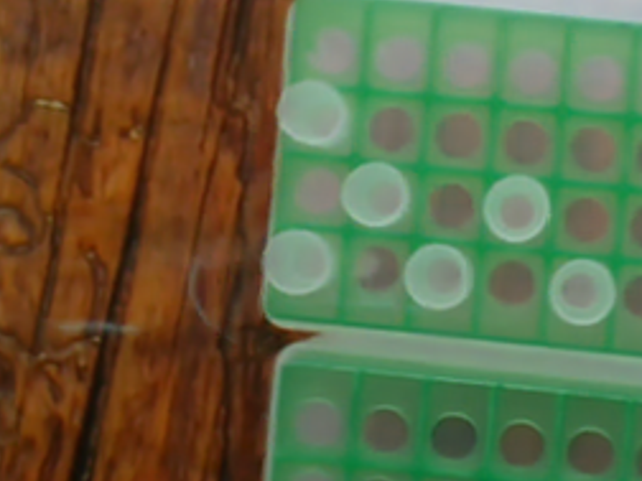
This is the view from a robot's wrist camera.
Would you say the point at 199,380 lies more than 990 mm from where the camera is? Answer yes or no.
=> no
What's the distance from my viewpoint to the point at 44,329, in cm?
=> 43.3 cm
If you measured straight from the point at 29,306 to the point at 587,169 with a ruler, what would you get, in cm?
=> 23.7 cm
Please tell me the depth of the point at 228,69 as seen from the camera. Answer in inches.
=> 16.7 in
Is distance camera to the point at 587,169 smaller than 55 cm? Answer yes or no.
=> yes
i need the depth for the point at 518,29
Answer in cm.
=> 27.3 cm
